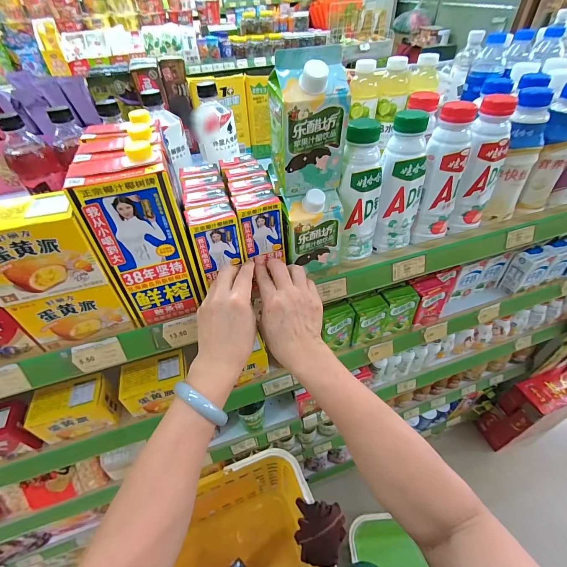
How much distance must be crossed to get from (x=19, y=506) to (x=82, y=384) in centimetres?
39.2

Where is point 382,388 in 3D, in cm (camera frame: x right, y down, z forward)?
(27.0, 28.8, 85.6)

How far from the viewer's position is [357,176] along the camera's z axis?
0.383 m

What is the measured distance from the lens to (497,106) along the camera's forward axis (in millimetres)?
403

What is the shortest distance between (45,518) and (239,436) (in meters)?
0.473

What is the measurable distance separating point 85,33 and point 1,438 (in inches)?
80.67

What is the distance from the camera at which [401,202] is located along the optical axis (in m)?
0.424

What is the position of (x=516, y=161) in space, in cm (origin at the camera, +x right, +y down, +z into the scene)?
(34.1, -17.8, 45.6)

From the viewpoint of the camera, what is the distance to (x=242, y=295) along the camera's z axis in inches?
13.68

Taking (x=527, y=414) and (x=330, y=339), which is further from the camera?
(x=527, y=414)

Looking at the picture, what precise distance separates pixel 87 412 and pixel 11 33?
6.407ft

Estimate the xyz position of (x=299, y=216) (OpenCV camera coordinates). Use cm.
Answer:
(1.9, -8.3, 38.6)

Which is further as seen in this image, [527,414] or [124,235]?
[527,414]

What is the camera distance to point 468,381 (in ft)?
3.516

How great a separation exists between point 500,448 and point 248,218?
1523 mm

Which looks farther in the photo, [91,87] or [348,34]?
[348,34]

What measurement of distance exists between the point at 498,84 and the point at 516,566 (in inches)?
22.67

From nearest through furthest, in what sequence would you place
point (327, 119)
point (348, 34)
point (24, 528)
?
1. point (327, 119)
2. point (24, 528)
3. point (348, 34)

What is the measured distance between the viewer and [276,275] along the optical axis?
0.385 m

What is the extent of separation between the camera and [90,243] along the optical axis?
31.7 centimetres

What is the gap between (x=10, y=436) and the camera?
1.596 ft

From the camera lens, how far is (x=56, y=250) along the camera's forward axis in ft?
1.011

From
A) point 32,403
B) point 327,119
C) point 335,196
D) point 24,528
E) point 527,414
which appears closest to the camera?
point 327,119
